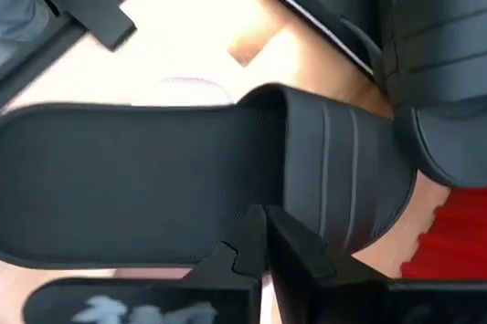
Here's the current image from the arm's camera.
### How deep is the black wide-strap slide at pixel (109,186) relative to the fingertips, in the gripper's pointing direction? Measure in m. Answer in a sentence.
The remaining forward travel before the fingers are even with the black wide-strap slide at pixel (109,186) is 0.060 m.

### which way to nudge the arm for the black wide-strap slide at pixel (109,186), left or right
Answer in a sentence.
With the gripper as reference, the black wide-strap slide at pixel (109,186) sits to the left.

